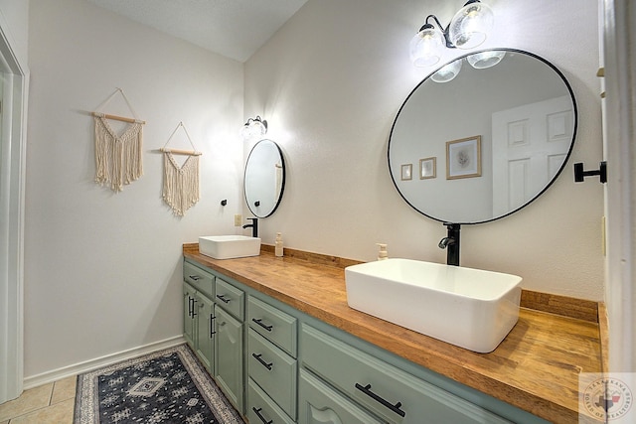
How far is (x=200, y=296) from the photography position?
2.01 m

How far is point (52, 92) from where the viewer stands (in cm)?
186

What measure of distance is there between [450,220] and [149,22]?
2.69 metres

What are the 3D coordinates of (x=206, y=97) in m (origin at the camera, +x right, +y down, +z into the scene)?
(-1.04, -1.06, 2.54)

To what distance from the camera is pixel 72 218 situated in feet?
6.35

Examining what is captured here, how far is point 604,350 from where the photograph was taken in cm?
62

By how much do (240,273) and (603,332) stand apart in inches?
55.3

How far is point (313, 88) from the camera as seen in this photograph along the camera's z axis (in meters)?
1.93

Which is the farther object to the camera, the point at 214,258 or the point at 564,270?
the point at 214,258

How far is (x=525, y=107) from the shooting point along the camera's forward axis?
1.01 meters

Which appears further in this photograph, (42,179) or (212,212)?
(212,212)

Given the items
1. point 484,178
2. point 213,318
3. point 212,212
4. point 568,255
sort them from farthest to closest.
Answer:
point 212,212
point 213,318
point 484,178
point 568,255

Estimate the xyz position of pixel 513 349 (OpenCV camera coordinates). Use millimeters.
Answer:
(501, 352, 701)

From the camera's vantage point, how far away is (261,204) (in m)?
2.45

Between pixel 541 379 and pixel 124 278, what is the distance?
8.36 ft

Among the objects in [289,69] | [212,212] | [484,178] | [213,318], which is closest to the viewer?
[484,178]

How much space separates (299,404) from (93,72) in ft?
8.40

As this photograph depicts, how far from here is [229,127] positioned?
2.67 metres

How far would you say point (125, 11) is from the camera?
209 cm

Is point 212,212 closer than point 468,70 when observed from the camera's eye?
No

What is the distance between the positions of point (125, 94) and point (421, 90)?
2.19 meters

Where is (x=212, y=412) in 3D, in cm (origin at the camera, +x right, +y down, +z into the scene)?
(-62, 117, 159)

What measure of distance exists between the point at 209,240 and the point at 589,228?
6.84ft
